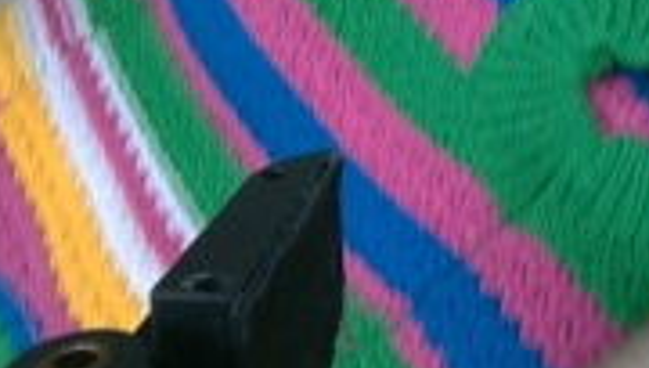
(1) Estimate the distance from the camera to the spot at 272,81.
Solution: Roughly 178 mm from the viewpoint.
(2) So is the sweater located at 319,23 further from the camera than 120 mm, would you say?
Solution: Yes
